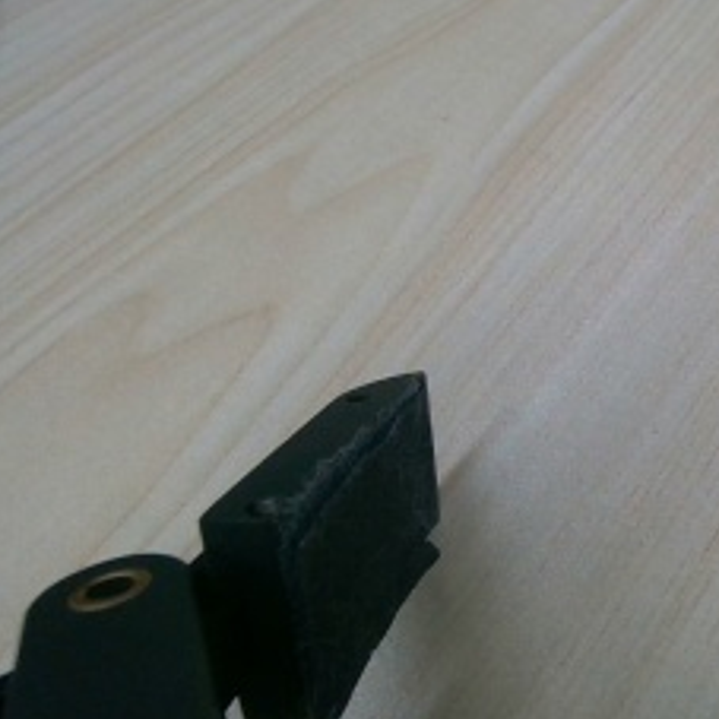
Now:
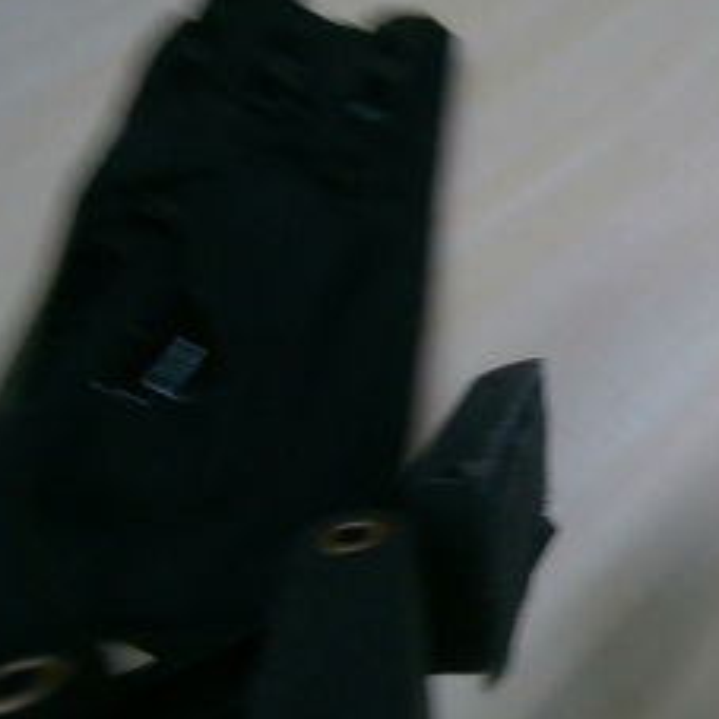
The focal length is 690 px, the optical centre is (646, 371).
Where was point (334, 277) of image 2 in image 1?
out of view
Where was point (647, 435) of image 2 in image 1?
[198, 95]
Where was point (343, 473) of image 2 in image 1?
out of view
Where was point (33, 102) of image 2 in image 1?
out of view
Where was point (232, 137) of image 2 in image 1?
out of view
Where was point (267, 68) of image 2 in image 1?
out of view
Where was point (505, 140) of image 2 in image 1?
out of view
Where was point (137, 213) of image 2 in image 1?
out of view
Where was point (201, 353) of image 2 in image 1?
out of view
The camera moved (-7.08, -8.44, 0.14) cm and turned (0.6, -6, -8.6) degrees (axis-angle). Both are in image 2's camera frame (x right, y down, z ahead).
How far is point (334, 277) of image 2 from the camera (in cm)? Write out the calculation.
In image 1: out of view, so can't triangulate
Depth ~ 16.1 cm
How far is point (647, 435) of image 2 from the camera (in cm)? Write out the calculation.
In image 1: (198, 95)
Lens distortion: small
Without the rotation = (198, 95) rotated by (-0.6, 6, 8.6) degrees = (338, 64)
Disparity in y = 64 - 435 = -371 px
Pixels from centre = 64 - 371 = -307 px
Depth = (focal length * move down - pixels from centre * move ahead) / disparity = (690 * (-8.44) - (-307) * 0.14) / (-371) = (-5823.6 - (-42.98)) / (-371) = -5780.62 / (-371) = 15.6 cm
